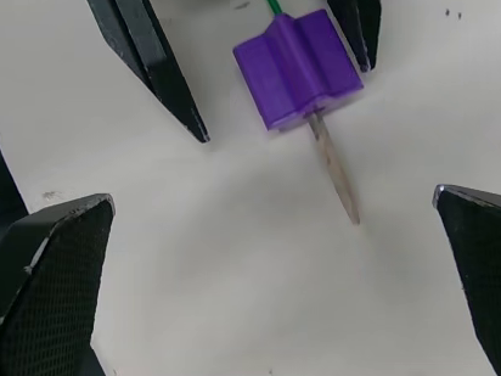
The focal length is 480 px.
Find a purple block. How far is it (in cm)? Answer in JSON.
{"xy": [298, 71], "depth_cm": 15.3}
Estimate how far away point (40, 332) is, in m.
0.067
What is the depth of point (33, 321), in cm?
6.4
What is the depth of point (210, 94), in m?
0.167
